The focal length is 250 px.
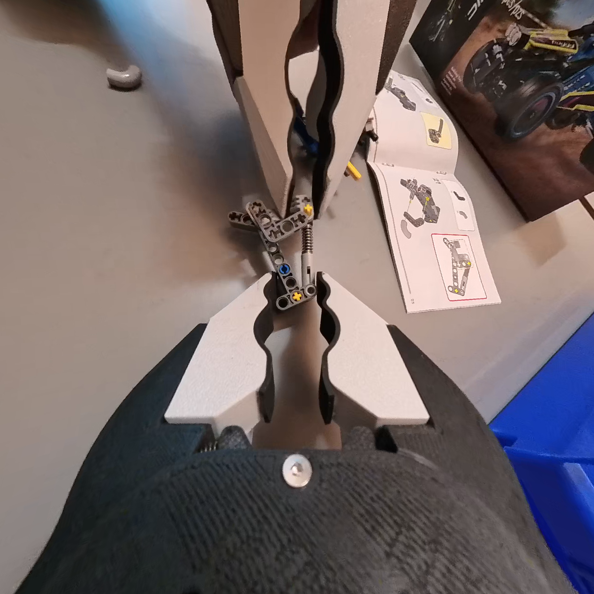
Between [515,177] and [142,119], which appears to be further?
[515,177]

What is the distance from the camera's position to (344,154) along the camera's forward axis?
13.0 cm

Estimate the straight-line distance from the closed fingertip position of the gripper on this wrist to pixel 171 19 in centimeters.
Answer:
22.9

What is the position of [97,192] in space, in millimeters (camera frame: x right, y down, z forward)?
(-112, -59, 140)

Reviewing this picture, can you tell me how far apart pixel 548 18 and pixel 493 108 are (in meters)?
0.062

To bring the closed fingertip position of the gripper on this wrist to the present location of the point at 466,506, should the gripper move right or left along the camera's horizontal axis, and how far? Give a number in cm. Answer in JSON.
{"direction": "right", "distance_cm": 3.1}

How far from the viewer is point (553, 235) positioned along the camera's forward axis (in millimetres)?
276

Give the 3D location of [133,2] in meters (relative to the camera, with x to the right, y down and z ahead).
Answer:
(-0.123, -0.222, 0.188)

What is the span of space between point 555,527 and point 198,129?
317 mm

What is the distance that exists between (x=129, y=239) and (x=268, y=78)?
10.6 cm

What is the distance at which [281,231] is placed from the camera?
133 millimetres

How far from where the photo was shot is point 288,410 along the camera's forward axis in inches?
5.41

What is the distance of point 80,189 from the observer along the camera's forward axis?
13.7cm

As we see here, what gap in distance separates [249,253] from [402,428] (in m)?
0.127

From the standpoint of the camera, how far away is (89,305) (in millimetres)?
123

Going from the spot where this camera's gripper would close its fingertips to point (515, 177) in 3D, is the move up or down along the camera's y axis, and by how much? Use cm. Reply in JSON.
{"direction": "up", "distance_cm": 11.0}

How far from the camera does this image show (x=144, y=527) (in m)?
0.042

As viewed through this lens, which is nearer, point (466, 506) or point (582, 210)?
point (466, 506)

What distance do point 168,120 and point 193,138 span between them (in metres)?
0.020

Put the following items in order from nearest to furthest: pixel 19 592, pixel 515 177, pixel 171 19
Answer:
pixel 19 592
pixel 171 19
pixel 515 177

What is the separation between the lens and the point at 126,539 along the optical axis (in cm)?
4.1

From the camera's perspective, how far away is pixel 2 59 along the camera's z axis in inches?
5.70

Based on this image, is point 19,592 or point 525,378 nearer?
point 19,592

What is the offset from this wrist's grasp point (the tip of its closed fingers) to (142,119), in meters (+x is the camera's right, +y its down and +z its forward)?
(-0.100, -0.101, 0.009)

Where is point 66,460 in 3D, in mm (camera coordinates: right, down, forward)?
(-96, 68, 104)

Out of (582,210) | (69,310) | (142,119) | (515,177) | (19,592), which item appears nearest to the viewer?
(19,592)

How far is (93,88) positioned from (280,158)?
0.462 feet
